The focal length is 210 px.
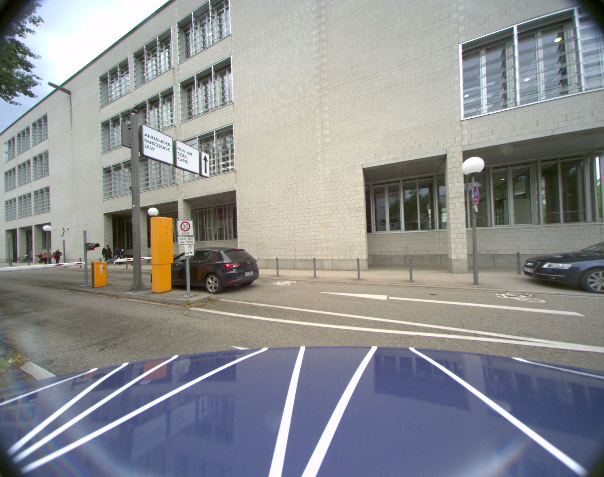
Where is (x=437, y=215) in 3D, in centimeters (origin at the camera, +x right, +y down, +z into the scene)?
(838, -159, 1324)

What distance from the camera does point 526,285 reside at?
710cm

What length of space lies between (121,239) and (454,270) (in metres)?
30.5

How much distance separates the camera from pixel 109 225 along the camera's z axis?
19.8 metres

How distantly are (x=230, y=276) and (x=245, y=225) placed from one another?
6.62 meters

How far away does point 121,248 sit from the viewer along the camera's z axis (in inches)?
933

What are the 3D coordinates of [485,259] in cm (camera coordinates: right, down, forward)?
(854, 87, 993)

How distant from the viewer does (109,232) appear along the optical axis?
19.8 metres

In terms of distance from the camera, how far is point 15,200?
2944 cm

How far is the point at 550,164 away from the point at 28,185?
161ft

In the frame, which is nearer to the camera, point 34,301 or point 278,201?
point 34,301

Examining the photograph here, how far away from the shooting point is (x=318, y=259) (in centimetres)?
1067

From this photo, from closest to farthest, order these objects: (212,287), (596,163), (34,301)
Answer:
(212,287) → (34,301) → (596,163)

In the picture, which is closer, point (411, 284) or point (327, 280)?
point (411, 284)

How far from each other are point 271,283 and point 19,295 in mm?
9138

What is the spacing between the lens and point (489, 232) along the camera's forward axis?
10.2m

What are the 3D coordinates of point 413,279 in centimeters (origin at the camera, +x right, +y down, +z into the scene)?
(458, 159, 882)

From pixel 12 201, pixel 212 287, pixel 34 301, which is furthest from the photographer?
pixel 12 201

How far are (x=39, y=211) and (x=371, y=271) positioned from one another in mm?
39965

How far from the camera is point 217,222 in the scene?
17617 millimetres

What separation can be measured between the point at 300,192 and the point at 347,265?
4.42 metres

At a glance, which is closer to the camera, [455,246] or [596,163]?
[455,246]

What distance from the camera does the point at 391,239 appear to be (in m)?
11.6
